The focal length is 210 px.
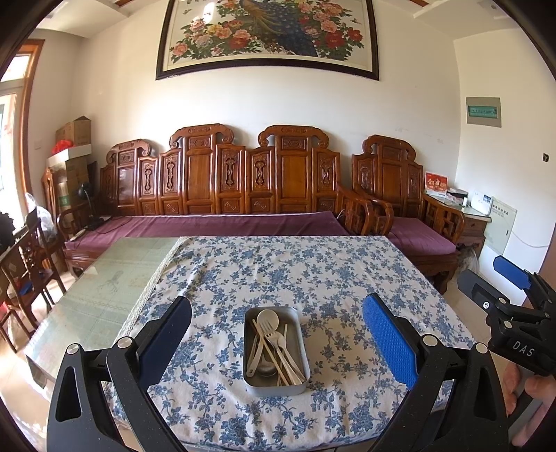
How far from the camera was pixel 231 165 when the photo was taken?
1.492m

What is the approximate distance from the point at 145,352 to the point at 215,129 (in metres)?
1.641

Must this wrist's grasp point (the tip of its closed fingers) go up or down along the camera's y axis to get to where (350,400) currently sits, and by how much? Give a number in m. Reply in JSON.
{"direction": "down", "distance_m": 0.286}

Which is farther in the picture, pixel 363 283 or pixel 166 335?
pixel 363 283

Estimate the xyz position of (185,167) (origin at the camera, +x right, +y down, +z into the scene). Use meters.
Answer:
(-0.709, -0.535, 1.476)

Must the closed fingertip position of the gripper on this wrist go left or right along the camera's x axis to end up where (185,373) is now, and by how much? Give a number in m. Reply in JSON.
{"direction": "left", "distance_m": 0.194}

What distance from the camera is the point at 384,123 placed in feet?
4.686

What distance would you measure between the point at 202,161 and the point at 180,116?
445 mm

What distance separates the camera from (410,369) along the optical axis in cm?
5.9

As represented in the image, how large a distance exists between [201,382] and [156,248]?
65.9 cm

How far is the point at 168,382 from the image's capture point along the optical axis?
1.072ft

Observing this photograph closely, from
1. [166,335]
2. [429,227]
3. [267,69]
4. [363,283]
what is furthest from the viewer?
[429,227]

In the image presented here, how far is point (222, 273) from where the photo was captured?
2.290 feet

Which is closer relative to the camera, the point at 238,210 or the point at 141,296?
the point at 141,296

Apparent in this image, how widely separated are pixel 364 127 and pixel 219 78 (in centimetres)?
120.5

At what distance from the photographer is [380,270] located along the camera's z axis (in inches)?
28.50

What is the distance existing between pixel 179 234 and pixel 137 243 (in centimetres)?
36.4

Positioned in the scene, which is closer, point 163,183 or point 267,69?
point 267,69

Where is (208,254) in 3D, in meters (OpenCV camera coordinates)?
(-0.270, 0.069, 0.802)

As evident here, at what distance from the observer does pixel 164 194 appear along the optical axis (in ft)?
4.948

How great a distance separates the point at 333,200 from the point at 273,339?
4.305 ft

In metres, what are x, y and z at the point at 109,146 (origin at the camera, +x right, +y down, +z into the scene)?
(-1.553, -0.832, 1.388)

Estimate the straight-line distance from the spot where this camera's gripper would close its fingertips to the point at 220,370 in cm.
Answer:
36.3

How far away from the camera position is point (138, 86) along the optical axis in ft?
3.940

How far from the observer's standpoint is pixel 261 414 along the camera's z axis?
0.952 feet

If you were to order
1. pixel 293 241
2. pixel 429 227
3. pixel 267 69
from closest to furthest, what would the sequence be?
pixel 293 241
pixel 267 69
pixel 429 227

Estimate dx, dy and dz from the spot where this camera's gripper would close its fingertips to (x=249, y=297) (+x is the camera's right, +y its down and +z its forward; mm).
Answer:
(-80, 141, 465)
